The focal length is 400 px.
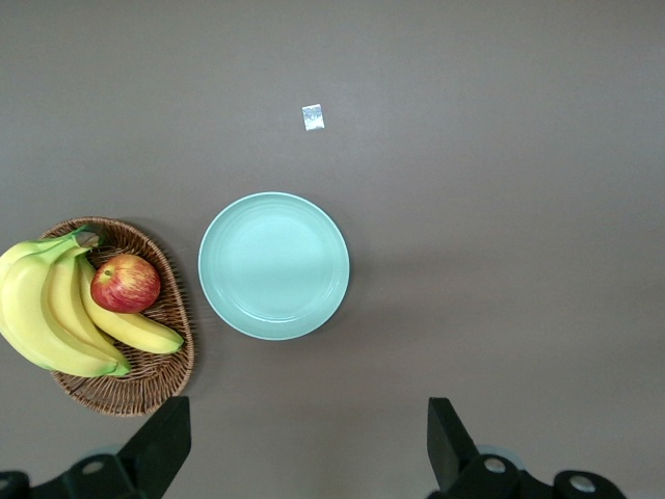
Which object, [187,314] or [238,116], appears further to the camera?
[187,314]

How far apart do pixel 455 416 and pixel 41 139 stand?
61.3 centimetres

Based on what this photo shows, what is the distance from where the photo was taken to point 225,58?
50.4 centimetres

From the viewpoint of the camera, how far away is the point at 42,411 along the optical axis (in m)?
0.594

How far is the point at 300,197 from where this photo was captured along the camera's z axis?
0.534 meters

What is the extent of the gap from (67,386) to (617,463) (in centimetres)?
80.7

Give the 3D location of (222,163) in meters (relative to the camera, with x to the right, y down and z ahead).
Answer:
(-0.148, -0.118, 0.527)

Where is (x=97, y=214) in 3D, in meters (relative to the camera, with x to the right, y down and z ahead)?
(-0.322, -0.053, 0.539)

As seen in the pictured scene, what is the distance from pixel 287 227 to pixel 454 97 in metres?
0.272

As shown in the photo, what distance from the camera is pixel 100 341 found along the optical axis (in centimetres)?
50.9

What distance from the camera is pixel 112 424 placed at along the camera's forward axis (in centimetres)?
59.7

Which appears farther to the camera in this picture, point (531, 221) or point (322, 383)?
point (322, 383)

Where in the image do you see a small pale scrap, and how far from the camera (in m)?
(313,117), 0.515 m

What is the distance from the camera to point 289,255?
543mm

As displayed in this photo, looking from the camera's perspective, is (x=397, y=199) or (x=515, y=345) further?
(x=515, y=345)

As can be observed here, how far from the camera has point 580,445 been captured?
594mm

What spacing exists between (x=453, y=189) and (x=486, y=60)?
0.537 feet

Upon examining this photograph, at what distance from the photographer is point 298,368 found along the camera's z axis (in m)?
0.577
